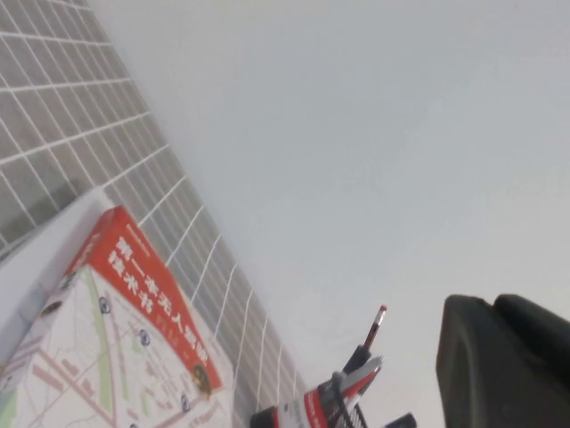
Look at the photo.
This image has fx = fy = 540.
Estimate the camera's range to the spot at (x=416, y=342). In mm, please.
824 millimeters
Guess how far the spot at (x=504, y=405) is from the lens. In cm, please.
6.8 centimeters
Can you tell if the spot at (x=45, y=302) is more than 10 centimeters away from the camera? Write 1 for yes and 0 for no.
1
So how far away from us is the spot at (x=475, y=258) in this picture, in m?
0.770 meters
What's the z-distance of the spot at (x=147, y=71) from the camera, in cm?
72.7 centimeters
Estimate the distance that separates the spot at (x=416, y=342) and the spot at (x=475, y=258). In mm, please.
159 millimeters
